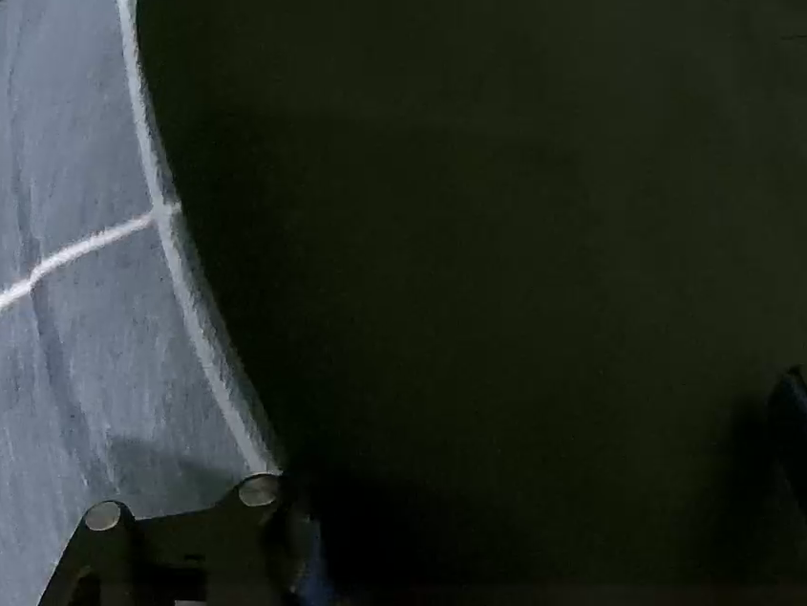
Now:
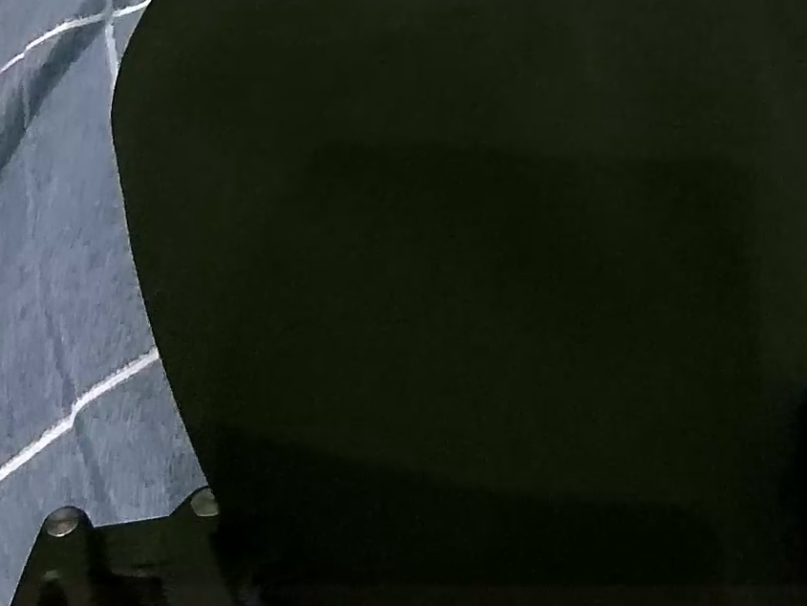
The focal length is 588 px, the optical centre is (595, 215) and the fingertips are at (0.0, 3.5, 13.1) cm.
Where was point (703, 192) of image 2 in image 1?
[664, 161]
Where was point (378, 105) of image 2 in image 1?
[410, 28]
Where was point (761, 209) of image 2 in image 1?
[707, 184]
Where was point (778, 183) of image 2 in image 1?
[722, 166]
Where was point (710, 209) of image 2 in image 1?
[668, 176]
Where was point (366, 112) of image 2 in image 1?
[398, 32]
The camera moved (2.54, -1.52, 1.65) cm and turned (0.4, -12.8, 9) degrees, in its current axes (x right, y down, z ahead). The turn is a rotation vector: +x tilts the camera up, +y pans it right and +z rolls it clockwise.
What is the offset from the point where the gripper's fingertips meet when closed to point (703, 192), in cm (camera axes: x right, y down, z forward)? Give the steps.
Same point in image 1: (664, 161)
Lens distortion: small
Without the rotation = (664, 161) rotated by (-0.4, 12.8, -9) degrees = (793, 141)
Disparity in x = 793 − 703 = 90 px
Pixels from centre = 793 − 595 = 198 px
Depth = (focal length × move right − pixels from centre × move ahead) ÷ disparity = (588 × 2.54 − 198 × 1.65) ÷ 90 = (1493.52 − 326.7) ÷ 90 = 1166.82 ÷ 90 = 13.0 cm
Right of the camera = (x − centre x) × depth ÷ focal length = (703 − 595) × 13.0 ÷ 588 = 2.4 cm
Down from the camera = (y − centre y) × depth ÷ focal length = (192 − 215) × 13.0 ÷ 588 = -0.5 cm
From the fingertips = (right, down, depth) − fingertips = (2.4, -0.5, 13.0) − (0.0, 3.5, 13.1) = (2.4, -4.0, -0.1) cm
Would the fingertips close on that exact spot? no
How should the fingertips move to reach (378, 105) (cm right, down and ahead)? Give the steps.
Same point in image 1: (410, 28)
Lens distortion: significant, but it mostly cancels in the depth
Without the rotation = (410, 28) rotated by (-0.4, 12.8, -9) degrees = (522, 61)
Disparity in x = 522 − 378 = 144 px
Pixels from centre = 522 − 595 = -73 px
Depth = (focal length × move right − pixels from centre × move ahead) ÷ disparity = (588 × 2.54 − (-73) × 1.65) ÷ 144 = (1493.52 − (-120.45)) ÷ 144 = 1613.97 ÷ 144 = 11.2 cm
Right of the camera ≈ -4.4 cm
Down from the camera ≈ -2.2 cm
From the fingertips = (right, down, depth) − fingertips = (-4.4, -2.2, 11.2) − (0.0, 3.5, 13.1) = (-4.4, -5.7, -1.9) cm
Would the fingertips close on that exact spot? no
